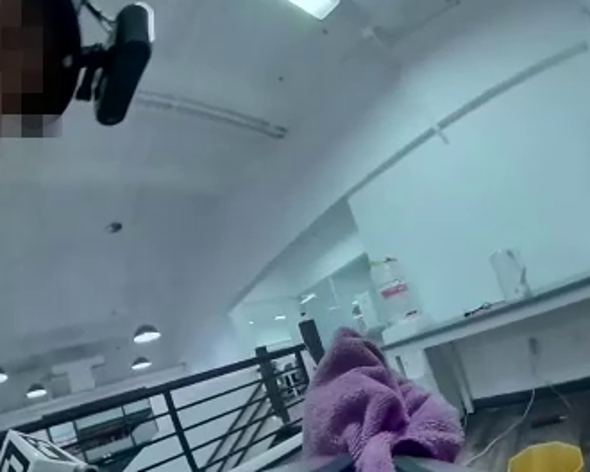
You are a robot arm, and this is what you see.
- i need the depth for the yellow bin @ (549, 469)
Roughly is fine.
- 36 cm
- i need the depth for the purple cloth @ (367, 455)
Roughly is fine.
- 8 cm
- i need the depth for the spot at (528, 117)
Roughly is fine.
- 140 cm
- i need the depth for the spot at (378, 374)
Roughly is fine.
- 11 cm
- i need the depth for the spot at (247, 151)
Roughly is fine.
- 380 cm
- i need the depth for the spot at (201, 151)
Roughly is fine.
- 360 cm
